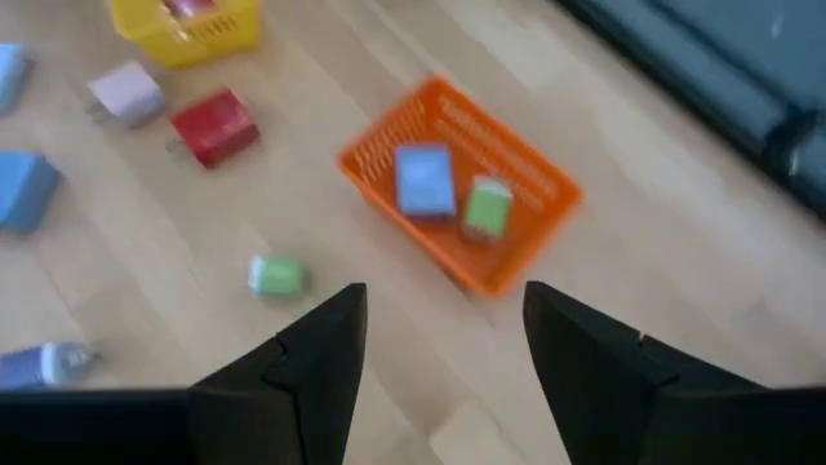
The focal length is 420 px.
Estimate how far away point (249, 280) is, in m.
0.326
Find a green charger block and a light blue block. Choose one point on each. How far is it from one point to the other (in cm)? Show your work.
Green charger block: at (485, 211), depth ~ 32.0 cm
Light blue block: at (30, 176), depth ~ 31.9 cm
Difference in the image plane ~ 35.1 cm
Depth difference = 32.0 - 31.9 = 0.1 cm
Distance = sqrt(difference in the image plane**2 + depth difference**2) = sqrt(35.1**2 + 0.1**2) = 35.1 cm
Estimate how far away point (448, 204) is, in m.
0.325
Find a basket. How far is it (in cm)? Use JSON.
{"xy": [182, 43], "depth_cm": 36.2}
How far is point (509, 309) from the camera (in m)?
0.331
